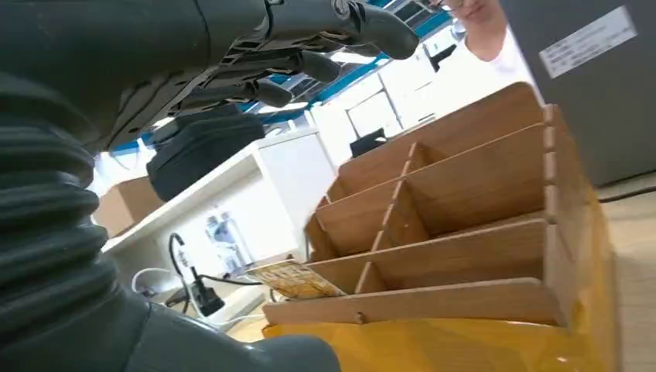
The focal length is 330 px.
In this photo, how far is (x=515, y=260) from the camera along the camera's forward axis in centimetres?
16.4

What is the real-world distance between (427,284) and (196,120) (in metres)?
0.672

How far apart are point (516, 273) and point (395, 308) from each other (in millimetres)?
63

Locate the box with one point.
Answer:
[464, 194]

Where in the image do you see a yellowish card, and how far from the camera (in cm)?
(294, 280), 20.1 cm

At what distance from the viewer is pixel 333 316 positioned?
0.678 feet

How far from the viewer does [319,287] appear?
201 mm

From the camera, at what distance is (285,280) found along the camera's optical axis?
20.6 cm

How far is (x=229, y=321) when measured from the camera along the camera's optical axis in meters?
0.468

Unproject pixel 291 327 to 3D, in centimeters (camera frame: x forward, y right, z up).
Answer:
(23.6, -3.2, -9.6)

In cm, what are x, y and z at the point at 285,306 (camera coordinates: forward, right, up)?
(23.2, -3.6, -8.0)

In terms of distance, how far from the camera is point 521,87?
9.56 inches

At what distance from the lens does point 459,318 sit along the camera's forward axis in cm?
15.4

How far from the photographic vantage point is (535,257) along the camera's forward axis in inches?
6.23

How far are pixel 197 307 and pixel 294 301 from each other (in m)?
0.313
